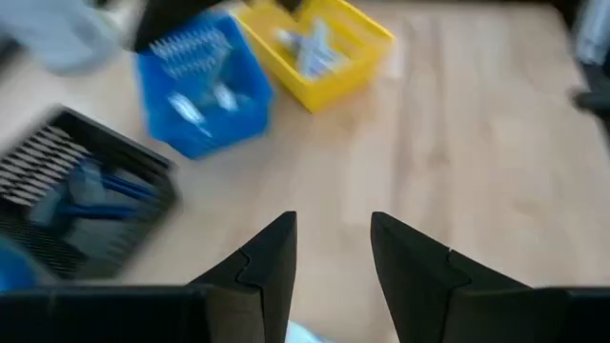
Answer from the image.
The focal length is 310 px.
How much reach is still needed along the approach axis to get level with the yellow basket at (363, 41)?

Around 0.283 metres to go.

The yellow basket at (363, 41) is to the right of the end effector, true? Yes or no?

Yes.

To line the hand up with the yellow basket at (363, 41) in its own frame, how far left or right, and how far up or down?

Shift 0.052 metres right and 0.078 metres up.

